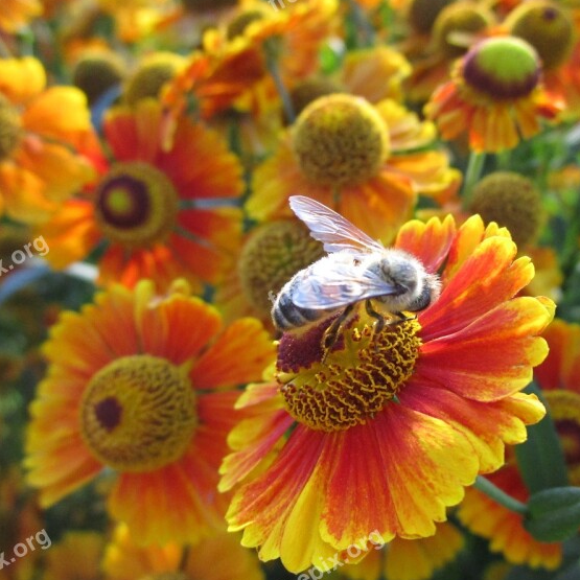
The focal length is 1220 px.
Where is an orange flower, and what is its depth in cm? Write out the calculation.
Location: (392, 408)
Edge pixels: (248, 546), (530, 270)
Apparent span = √((530 − 248)² + (546 − 270)²) = 395 px
True span ≈ 3.7 cm
Distance from the camera = focal length × true span / apparent span = 1220 × 3.7 / 395 = 11.4 cm
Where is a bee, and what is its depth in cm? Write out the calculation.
Location: (349, 277)
Edge pixels: (297, 273), (439, 287)
Apparent span = √((439 − 297)² + (287 − 273)²) = 143 px
True span ≈ 1.3 cm
Distance from the camera = focal length × true span / apparent span = 1220 × 1.3 / 143 = 11.1 cm
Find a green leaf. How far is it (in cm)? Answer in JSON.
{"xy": [570, 507], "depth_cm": 11.8}
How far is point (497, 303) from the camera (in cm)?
11.5
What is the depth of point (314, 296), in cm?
10.6
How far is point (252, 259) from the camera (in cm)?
15.5
